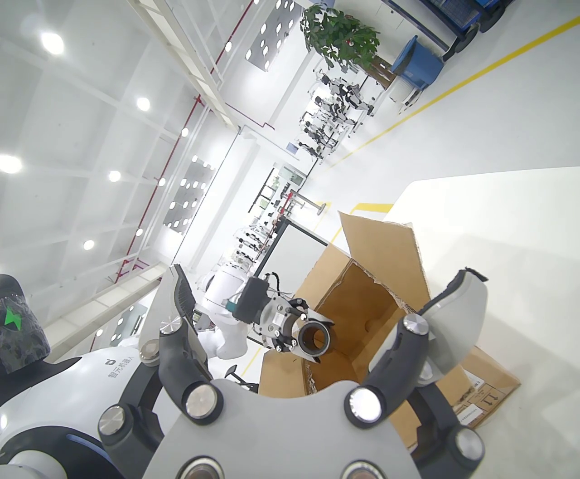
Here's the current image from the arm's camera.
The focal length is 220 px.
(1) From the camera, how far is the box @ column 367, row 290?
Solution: 484 millimetres
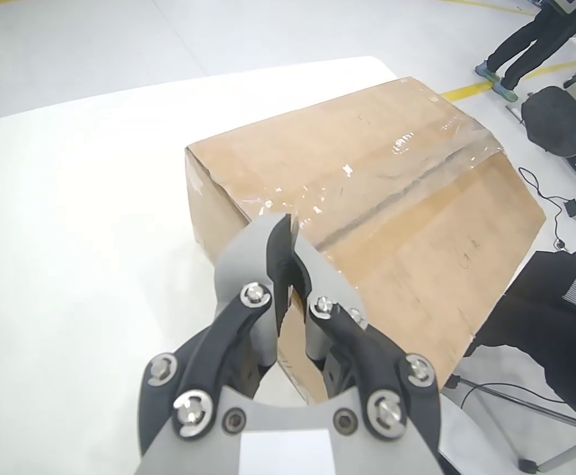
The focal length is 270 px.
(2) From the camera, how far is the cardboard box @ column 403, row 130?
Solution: 255 millimetres
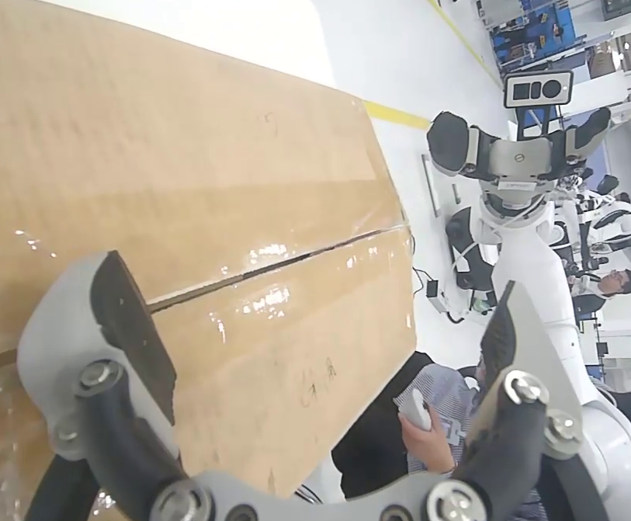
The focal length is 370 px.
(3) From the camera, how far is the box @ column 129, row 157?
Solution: 133 millimetres
